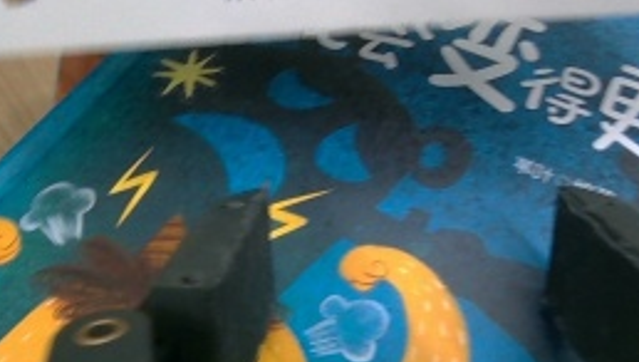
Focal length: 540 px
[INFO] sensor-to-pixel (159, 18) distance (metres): 0.10
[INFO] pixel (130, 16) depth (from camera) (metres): 0.10
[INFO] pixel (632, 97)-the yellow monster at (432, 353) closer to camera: yellow monster at (432, 353)
